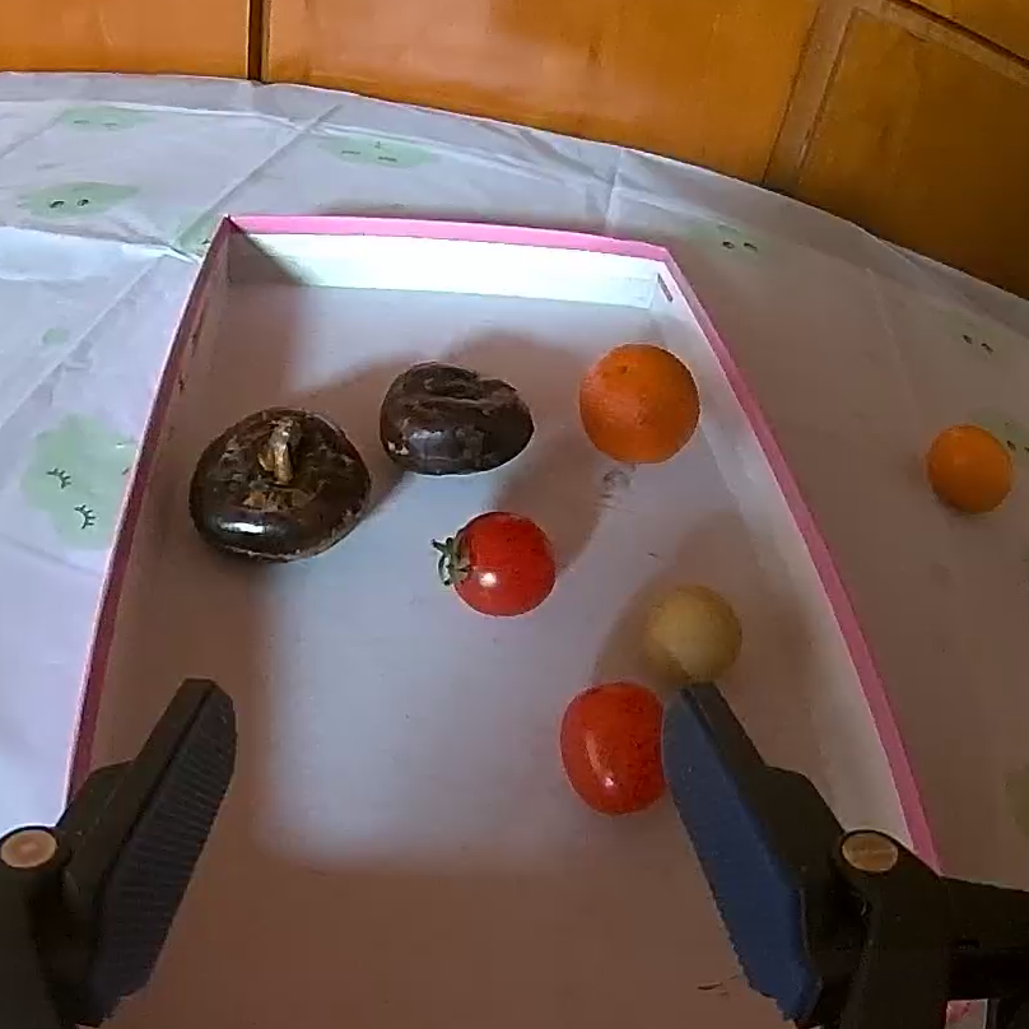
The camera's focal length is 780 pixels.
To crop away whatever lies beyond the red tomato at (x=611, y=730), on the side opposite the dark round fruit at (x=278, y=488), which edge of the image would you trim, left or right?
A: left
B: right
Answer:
B
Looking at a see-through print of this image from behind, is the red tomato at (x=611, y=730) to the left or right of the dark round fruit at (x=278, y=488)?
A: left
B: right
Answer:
A
